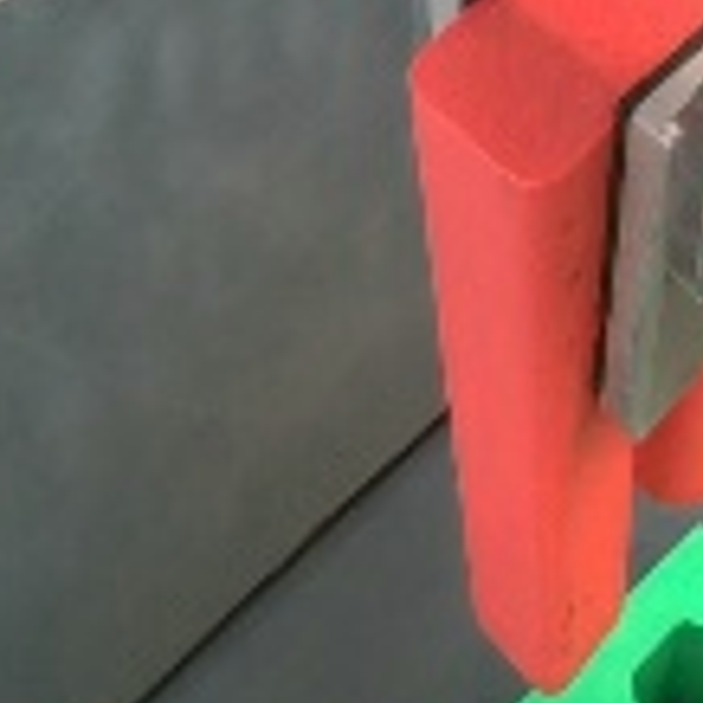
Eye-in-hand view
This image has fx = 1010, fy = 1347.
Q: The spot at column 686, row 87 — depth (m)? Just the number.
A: 0.115
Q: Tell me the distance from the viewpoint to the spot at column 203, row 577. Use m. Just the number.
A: 0.452
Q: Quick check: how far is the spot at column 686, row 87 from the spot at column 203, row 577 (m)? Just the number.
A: 0.366
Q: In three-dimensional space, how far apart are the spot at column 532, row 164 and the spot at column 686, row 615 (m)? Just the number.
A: 0.289
